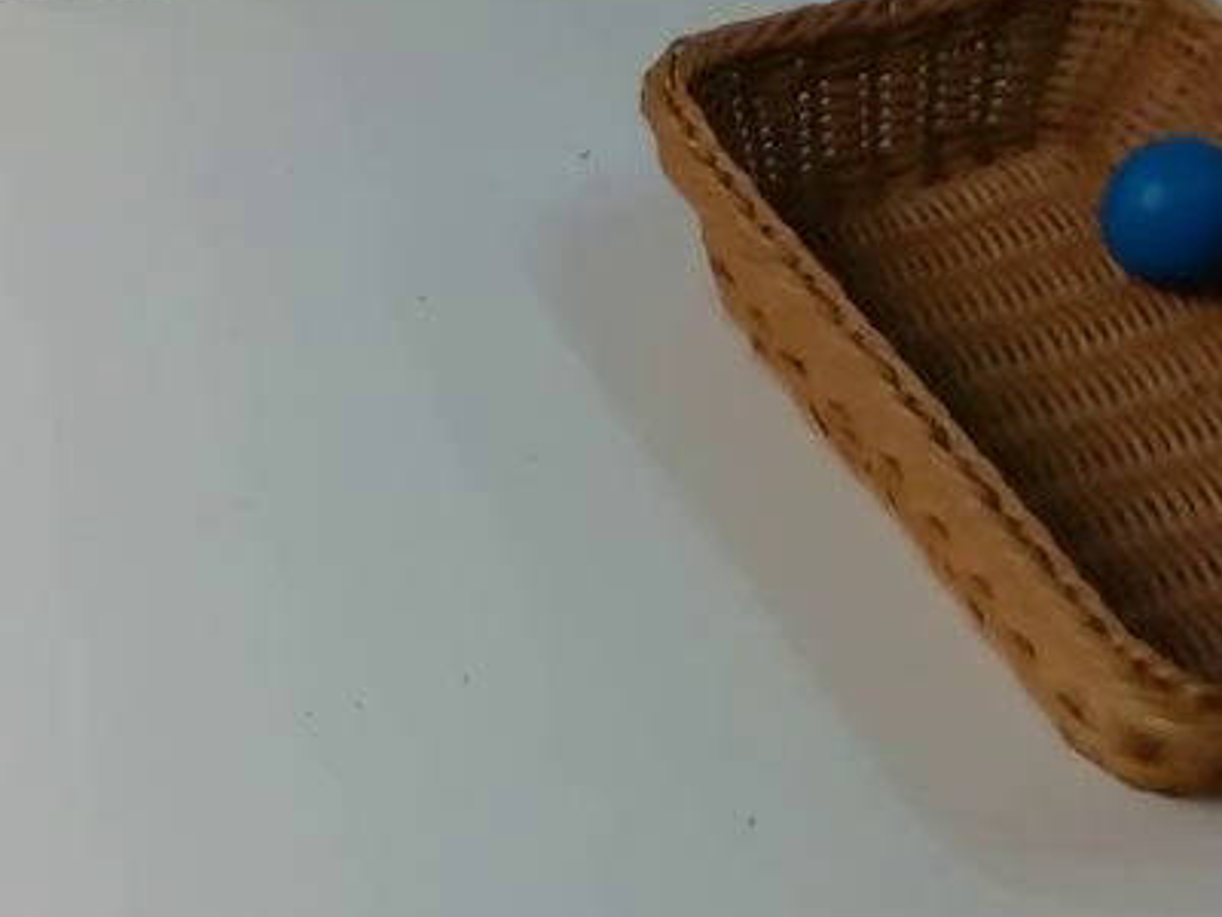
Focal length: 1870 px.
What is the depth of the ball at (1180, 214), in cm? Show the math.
Real span: about 4.9 cm
Edges: (1180, 136), (1180, 291)
Apparent span = 291 - 136 = 155 px
Distance from the camera = focal length * real span / apparent span = 1870 * 4.9 / 155 = 59.1 cm
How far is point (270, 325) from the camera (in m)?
0.616
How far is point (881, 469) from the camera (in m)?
0.545
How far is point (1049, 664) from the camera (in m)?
0.490
